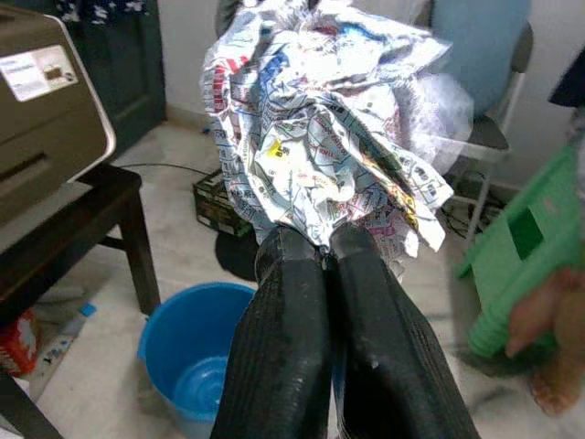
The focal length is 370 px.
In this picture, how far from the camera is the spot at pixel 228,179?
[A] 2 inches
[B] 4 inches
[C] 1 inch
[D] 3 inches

B

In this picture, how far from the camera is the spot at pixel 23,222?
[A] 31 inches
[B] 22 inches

B

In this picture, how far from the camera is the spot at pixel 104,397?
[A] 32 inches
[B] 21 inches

A

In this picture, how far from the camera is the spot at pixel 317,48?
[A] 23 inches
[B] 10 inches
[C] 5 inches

C

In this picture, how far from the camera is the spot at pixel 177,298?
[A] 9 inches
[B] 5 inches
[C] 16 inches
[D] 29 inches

D

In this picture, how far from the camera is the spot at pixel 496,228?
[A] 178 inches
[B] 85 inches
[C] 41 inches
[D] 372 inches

C

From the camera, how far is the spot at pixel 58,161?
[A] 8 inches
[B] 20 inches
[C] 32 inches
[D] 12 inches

B

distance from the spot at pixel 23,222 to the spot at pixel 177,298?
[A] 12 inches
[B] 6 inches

A

